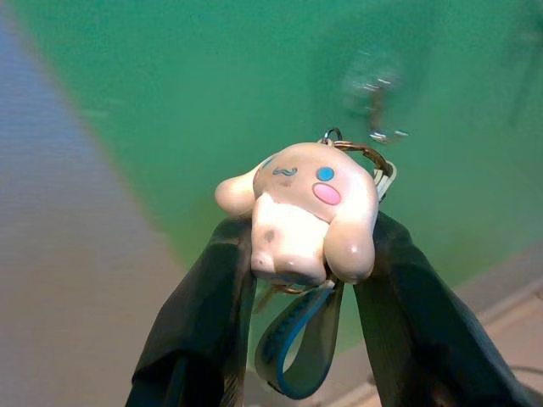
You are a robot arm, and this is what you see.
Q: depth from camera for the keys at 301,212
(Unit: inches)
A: From where the picture was taken, the keys at 301,212 are about 3.3 inches away.
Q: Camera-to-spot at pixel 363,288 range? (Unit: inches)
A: The estimated depth of the spot at pixel 363,288 from the camera is 3.3 inches.
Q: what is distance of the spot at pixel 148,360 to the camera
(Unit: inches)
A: In this image, the depth of the spot at pixel 148,360 is roughly 2.4 inches.
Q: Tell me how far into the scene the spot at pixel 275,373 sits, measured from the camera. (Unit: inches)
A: The distance from the camera to the spot at pixel 275,373 comes out to 3.1 inches.
